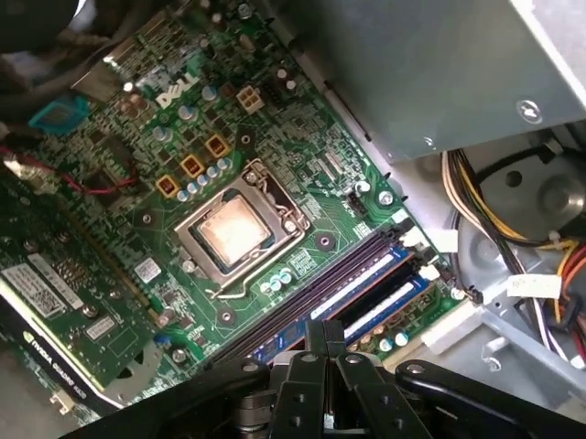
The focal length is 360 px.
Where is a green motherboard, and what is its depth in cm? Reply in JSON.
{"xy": [208, 187], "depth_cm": 20.8}
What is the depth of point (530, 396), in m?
0.24
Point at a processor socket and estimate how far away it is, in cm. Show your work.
Pixel: (251, 221)
Edges: (200, 268), (287, 194)
Span in the image = sqrt((287 - 200)^2 + (268 - 194)^2) = 114 px
Physical span: about 6.7 cm
Depth = focal length * physical span / span in the image = 360 * 6.7 / 114 = 21.2 cm
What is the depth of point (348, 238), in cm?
21.4
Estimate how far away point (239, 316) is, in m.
0.22
